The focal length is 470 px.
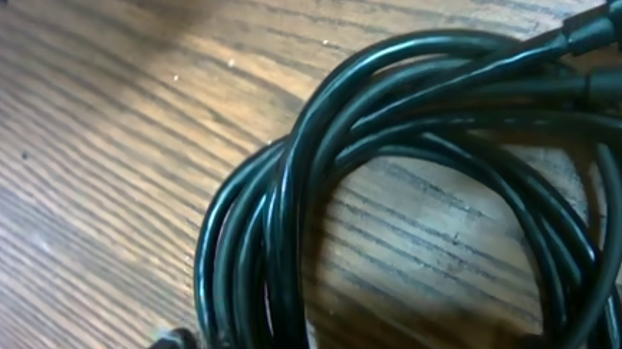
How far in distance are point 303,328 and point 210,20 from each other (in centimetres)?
9.0

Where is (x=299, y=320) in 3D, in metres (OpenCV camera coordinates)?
(-0.002, 0.034, 0.108)

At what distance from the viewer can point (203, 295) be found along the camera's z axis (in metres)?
0.117

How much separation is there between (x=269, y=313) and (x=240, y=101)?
5.9 centimetres

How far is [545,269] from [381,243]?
0.128 feet

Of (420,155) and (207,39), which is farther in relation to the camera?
(207,39)

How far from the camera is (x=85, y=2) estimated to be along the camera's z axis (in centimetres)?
16.0

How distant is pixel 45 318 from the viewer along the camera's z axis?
164 millimetres

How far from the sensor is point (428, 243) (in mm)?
111

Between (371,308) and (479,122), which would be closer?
(479,122)

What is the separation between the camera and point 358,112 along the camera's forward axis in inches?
4.03

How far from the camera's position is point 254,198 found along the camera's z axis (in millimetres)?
112

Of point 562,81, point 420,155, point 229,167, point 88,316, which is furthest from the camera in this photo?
point 88,316

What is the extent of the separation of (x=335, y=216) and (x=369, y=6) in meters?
0.055

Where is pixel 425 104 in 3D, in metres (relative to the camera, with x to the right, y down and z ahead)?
(0.025, -0.015, 0.098)

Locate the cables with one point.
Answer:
(269, 259)

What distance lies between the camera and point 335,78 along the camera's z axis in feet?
0.337

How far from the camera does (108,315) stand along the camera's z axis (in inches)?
6.01
